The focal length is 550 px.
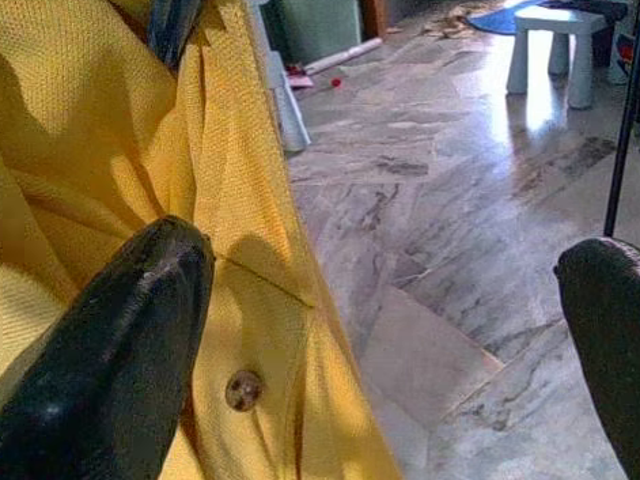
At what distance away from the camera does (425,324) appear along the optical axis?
1111 millimetres

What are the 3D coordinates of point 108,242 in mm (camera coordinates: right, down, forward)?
(-43, 1, 115)

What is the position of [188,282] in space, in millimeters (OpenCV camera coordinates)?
(-20, 7, 87)

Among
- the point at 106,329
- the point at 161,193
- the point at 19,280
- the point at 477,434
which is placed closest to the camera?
the point at 106,329

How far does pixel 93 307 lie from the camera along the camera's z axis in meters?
0.070

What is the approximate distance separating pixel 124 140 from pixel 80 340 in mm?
72

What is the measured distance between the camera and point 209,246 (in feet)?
0.324

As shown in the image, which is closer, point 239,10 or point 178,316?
point 178,316

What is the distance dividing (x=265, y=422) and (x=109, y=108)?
84 millimetres

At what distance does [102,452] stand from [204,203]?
7.0cm

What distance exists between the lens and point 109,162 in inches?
5.00

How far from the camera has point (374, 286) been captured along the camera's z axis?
1233mm

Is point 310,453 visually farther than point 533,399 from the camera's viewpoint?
No

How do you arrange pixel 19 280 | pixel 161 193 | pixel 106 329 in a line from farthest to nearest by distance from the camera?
pixel 161 193 → pixel 19 280 → pixel 106 329

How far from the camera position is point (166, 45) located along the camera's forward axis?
0.120 m

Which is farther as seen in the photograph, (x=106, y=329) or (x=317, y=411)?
(x=317, y=411)

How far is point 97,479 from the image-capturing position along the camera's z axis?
0.207 ft

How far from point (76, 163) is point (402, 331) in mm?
1034

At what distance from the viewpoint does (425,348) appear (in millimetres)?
1064

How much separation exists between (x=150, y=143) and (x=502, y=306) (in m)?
1.068

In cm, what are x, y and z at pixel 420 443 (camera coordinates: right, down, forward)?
(17.2, 34.7, 92.5)

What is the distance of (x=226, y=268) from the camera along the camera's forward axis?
0.424 ft

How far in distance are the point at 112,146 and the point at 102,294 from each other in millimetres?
64
